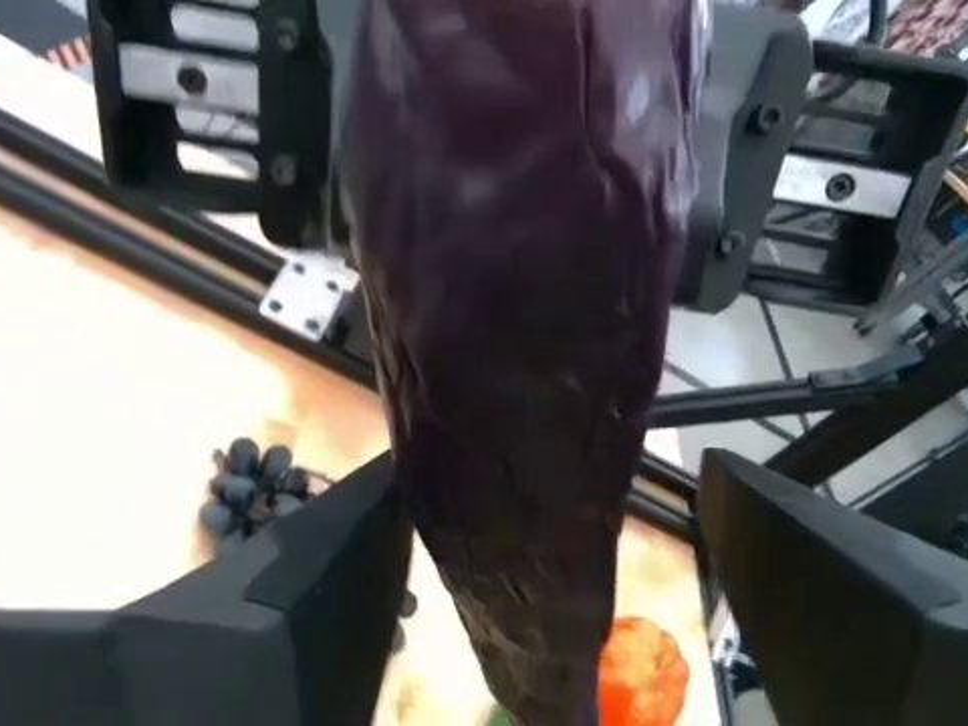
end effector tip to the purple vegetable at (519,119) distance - 6.8 centimeters
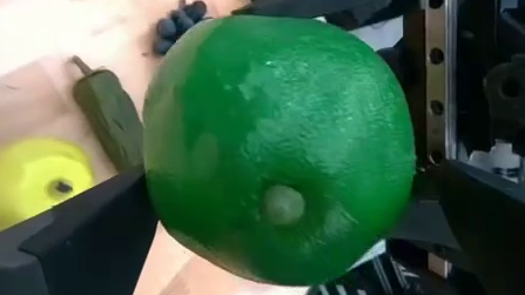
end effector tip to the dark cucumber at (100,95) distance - 24.8 centimeters
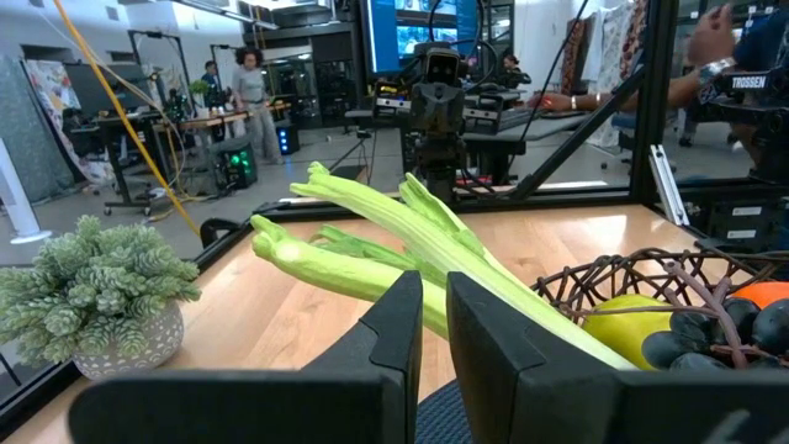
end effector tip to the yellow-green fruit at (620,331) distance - 14.0 centimeters
